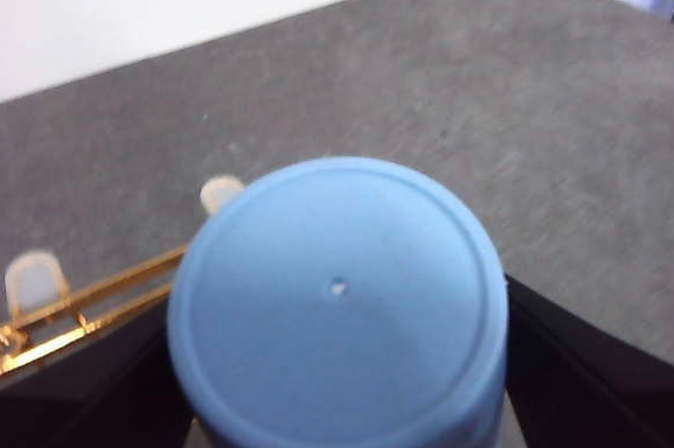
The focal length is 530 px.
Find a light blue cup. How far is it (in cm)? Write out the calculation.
Pixel: (337, 322)
Edges: (168, 308), (506, 308)
Size in pixels = 506 − 168 = 338 px
Actual size ≈ 5.6 cm
Depth = focal length × actual size / size in pixels = 530 × 5.6 / 338 = 8.8 cm
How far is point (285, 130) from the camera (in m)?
0.495
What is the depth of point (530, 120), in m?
0.505
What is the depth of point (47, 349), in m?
0.154
